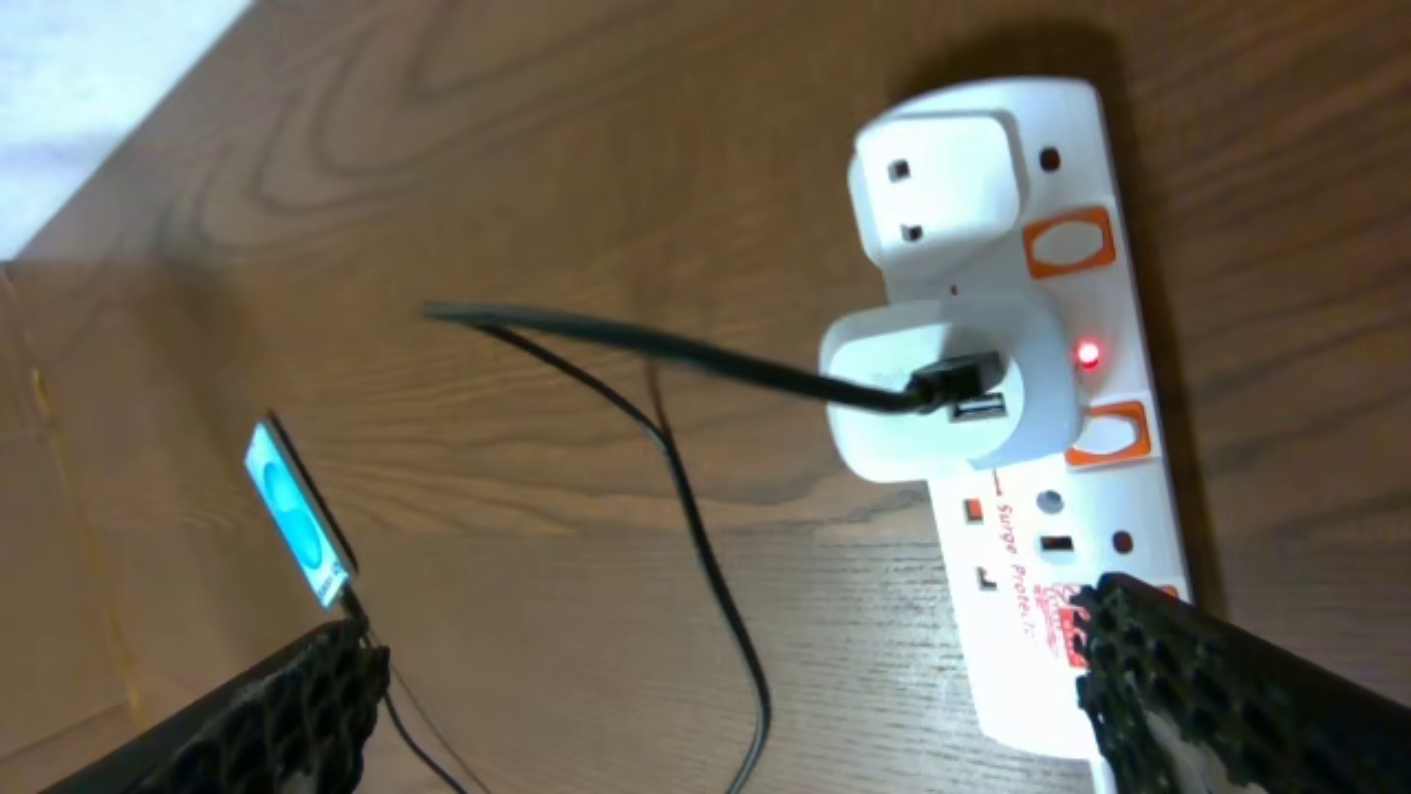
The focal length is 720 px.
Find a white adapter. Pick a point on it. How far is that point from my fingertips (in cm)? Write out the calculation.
Where the fingertips would meet: at (697, 657), depth ≈ 9.5 cm
White adapter: at (982, 184), depth ≈ 19.7 cm
Ahead = object depth - fingertip depth = 19.7 - 9.5 = 10.2 cm
Right of the fingertips ≈ 7.8 cm
Down from the fingertips ≈ -9.3 cm
Total distance = √(ahead² + right² + down²) = √(10.2² + 7.8² + (-9.3)²) = 15.9 cm
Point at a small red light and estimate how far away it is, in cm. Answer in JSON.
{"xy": [1094, 353], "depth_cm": 19.6}
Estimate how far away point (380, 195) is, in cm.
41.3
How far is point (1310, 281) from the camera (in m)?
0.18
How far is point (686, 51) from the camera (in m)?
0.28
